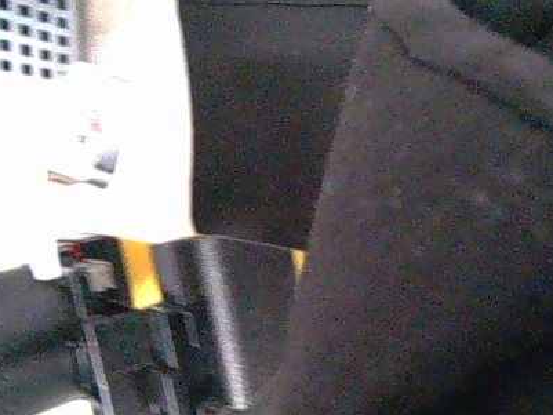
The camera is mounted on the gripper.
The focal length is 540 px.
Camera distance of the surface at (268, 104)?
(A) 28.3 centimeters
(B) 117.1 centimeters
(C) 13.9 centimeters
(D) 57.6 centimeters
A
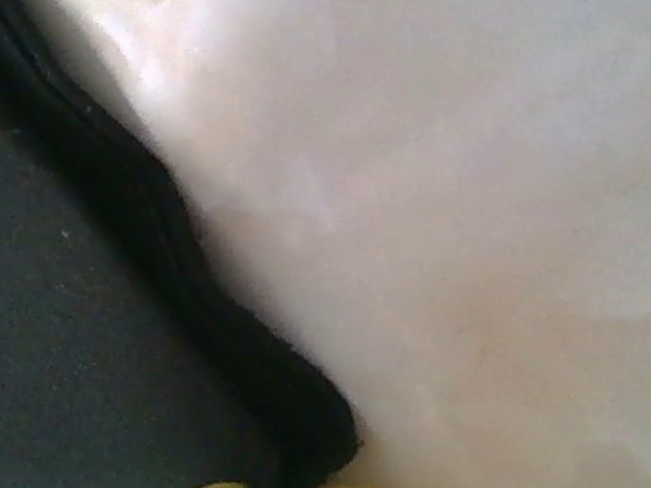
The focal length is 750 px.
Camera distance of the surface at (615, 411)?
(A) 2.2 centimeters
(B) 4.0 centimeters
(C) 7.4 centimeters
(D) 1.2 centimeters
C
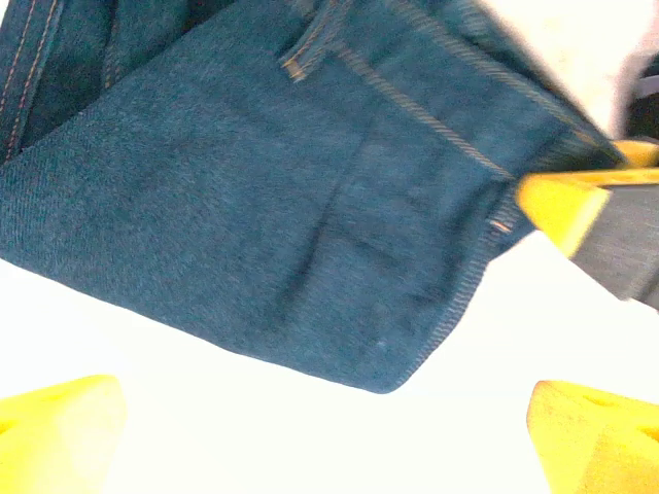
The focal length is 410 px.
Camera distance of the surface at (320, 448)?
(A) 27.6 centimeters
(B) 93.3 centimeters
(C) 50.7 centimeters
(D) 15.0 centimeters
A
